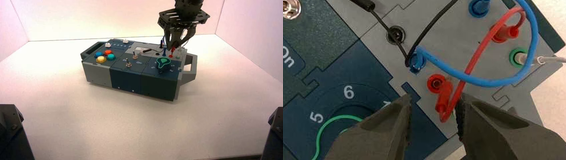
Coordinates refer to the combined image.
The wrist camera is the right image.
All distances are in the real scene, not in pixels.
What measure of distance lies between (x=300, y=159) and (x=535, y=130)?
17.5cm

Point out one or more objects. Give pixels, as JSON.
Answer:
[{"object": "red ringed socket", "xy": [435, 82]}, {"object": "red wire", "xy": [477, 56]}]

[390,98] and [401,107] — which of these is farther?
[390,98]

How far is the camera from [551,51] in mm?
177

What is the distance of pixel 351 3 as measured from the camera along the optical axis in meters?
0.17

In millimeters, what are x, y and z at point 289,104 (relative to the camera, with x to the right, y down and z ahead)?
(-102, 18, 184)

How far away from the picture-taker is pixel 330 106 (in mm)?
184

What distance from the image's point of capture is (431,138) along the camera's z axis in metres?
0.19

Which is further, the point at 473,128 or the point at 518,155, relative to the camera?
the point at 473,128

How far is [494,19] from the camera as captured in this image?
0.17 metres

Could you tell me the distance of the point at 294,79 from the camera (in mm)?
180

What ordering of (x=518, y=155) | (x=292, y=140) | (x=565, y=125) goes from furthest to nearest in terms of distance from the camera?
(x=565, y=125) → (x=292, y=140) → (x=518, y=155)

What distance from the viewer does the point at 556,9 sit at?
254mm

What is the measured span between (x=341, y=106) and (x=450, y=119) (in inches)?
3.20

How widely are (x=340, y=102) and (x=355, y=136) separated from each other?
10.7 cm

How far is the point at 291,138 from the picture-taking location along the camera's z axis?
0.19 meters

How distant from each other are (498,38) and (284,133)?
0.17 m

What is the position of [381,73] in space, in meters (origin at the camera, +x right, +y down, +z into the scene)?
(-0.031, -0.005, 0.179)
